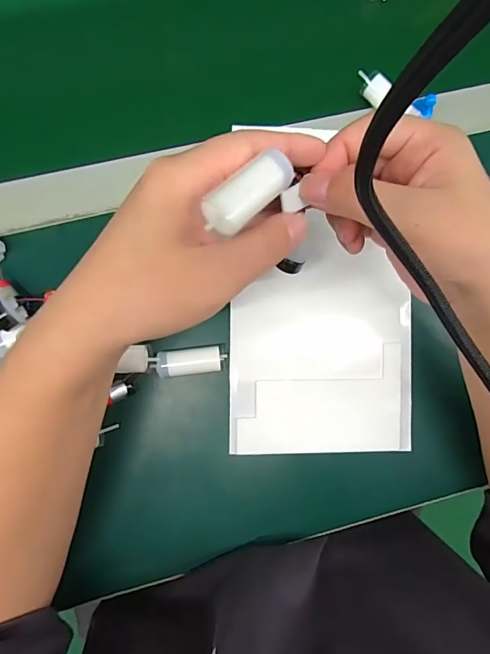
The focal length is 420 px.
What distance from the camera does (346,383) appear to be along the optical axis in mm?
347

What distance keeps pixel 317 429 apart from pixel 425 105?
284mm

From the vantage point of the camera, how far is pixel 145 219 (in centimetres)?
19.6

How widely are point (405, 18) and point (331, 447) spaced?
1.344 feet

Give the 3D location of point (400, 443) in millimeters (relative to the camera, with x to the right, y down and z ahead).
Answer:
(130, 98, 343)

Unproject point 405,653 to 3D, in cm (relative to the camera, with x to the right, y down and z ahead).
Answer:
(9.1, 18.4, 22.9)

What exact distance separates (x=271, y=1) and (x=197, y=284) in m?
0.381

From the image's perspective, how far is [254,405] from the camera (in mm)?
340

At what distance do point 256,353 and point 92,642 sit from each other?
0.251 metres

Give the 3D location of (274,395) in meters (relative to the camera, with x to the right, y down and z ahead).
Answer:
(0.025, 0.057, 0.344)

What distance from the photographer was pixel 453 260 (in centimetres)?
20.8

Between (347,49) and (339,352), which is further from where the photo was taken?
(347,49)

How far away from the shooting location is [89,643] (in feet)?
1.075

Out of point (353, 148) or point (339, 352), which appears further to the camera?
point (339, 352)

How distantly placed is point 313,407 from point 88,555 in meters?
0.204

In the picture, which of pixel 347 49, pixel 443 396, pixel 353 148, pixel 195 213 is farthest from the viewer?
pixel 347 49

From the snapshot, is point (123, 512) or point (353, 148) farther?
point (123, 512)

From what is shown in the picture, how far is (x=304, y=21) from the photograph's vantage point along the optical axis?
429 millimetres

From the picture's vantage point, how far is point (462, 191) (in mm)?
208

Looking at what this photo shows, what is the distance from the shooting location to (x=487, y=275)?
0.207 metres

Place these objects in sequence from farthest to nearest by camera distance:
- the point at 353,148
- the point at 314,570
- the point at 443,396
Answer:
1. the point at 443,396
2. the point at 314,570
3. the point at 353,148

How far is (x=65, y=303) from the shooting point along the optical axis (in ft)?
0.676

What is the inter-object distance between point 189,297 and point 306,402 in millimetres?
182
